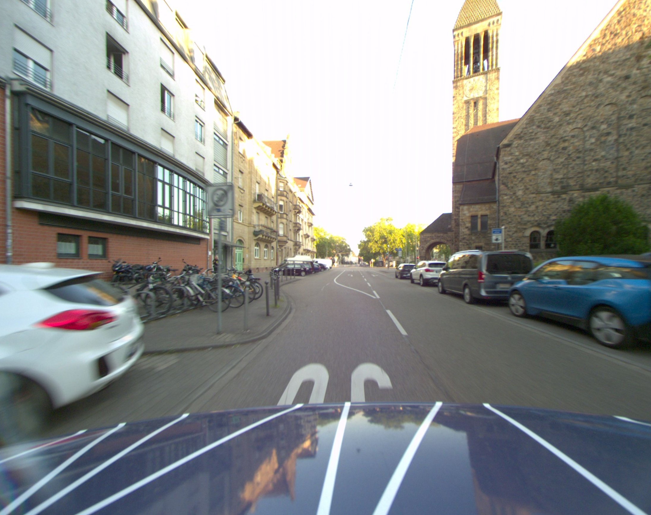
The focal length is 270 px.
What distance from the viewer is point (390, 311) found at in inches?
345

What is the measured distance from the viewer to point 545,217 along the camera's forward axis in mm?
18795

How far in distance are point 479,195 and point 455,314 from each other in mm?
21201

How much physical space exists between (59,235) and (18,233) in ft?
4.37

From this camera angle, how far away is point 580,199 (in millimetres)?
17739

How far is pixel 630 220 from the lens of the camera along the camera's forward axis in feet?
47.9

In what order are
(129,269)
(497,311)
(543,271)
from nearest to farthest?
(543,271)
(497,311)
(129,269)

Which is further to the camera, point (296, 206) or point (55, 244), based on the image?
point (296, 206)

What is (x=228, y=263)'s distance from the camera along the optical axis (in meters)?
27.1

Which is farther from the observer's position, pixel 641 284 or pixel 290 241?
pixel 290 241

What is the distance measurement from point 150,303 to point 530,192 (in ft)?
79.1

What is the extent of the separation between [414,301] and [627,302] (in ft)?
23.2

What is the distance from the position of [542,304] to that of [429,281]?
9798mm

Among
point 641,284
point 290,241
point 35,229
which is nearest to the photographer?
point 641,284

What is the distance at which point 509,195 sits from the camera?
65.8ft

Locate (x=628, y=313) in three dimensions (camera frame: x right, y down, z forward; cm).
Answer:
(468, 86, 373)

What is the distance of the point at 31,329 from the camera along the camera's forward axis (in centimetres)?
254

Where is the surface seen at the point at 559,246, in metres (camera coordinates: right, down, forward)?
(16.59, -0.76, 17.71)

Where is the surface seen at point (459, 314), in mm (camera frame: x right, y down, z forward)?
(4139, 1743, 7887)

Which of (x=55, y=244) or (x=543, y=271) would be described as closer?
(x=543, y=271)

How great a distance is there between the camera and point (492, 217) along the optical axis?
22.6 m

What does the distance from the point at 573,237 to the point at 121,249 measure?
2676 centimetres

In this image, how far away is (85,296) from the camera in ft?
10.8
